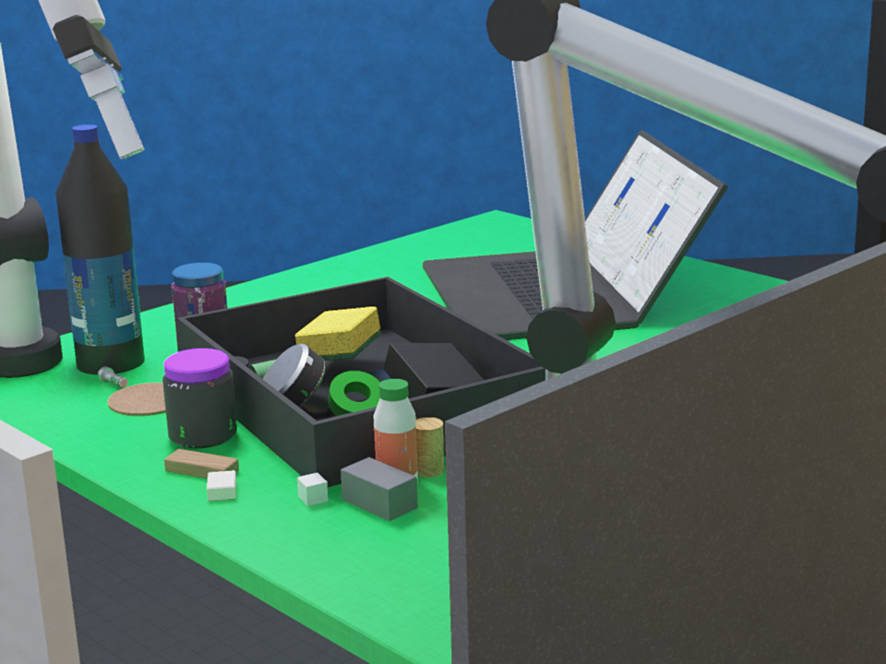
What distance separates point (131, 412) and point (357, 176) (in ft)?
10.88

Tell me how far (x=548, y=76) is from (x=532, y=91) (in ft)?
0.07

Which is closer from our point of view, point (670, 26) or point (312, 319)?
point (312, 319)

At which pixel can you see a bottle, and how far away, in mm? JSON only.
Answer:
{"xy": [99, 259], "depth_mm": 1832}

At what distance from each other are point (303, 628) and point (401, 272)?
1.01 metres

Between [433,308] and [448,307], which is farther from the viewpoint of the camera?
[448,307]

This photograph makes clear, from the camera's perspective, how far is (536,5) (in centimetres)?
138.9

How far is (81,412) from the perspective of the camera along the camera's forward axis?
1769 millimetres

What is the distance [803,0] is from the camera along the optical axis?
16.106 ft

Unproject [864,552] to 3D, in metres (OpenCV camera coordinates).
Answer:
(0.458, 0.240, 1.606)

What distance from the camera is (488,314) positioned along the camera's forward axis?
79.88 inches

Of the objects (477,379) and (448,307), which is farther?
(448,307)

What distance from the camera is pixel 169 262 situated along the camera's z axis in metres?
5.07

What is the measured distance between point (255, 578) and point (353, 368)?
1.693ft

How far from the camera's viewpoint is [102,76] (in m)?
1.37

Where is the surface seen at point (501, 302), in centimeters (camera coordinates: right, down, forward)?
(8.2, -4.1, 207.1)

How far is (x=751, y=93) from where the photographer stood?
4.423ft

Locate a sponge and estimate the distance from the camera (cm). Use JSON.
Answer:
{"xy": [341, 333], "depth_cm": 177.9}

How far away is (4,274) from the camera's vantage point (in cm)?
185.4
